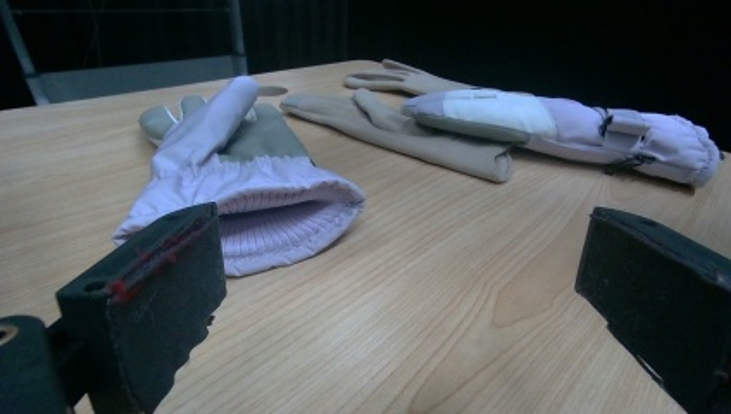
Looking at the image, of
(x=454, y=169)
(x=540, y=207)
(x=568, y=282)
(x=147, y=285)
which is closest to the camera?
(x=147, y=285)

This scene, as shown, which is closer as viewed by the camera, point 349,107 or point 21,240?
point 21,240

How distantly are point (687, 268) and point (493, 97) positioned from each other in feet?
0.98

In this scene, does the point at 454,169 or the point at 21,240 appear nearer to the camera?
the point at 21,240

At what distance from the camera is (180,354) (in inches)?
2.82

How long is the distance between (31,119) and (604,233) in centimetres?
47.5

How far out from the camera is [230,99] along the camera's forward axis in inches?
10.75

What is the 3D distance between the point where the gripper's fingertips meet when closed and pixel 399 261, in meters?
0.09

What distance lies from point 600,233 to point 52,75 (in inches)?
48.60

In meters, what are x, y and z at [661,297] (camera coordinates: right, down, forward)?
(0.052, 0.016, 0.065)

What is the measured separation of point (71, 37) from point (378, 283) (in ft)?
3.88

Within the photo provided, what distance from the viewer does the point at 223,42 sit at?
1.08 m

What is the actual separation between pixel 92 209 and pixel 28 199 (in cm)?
4.7

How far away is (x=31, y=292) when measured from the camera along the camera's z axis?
0.17 metres

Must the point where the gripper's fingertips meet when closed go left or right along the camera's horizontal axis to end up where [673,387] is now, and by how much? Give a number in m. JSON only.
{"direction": "right", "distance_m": 0.043}

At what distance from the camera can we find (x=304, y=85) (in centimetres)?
50.7

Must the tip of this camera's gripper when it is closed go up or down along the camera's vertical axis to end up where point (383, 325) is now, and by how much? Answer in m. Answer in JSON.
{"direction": "down", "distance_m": 0.045}

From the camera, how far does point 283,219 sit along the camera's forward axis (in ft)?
0.67

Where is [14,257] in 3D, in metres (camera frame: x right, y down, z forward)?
(-0.181, 0.026, 0.191)

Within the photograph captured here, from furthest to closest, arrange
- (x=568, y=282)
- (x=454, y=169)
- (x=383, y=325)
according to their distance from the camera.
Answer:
(x=454, y=169)
(x=568, y=282)
(x=383, y=325)

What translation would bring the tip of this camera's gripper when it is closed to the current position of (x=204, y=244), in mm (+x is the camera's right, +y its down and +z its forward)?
(-44, 0, -34)

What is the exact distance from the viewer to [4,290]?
0.17 meters

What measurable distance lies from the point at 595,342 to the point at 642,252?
117mm

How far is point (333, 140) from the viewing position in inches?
13.52

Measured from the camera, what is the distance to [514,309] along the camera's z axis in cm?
17.6

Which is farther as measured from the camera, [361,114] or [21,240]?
[361,114]

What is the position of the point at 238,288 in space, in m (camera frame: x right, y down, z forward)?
(-0.061, 0.039, 0.180)
